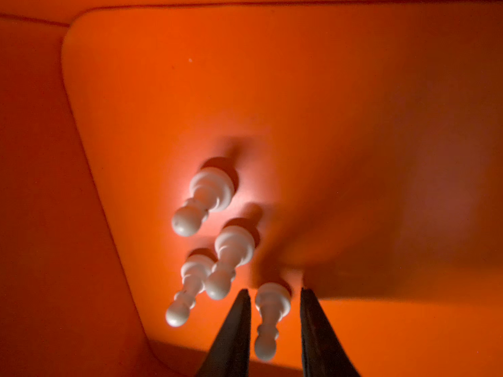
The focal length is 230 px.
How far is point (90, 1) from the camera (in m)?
0.063
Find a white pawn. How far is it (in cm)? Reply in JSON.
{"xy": [212, 190], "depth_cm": 7.6}
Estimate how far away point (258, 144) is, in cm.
7.6
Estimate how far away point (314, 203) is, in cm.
8.1
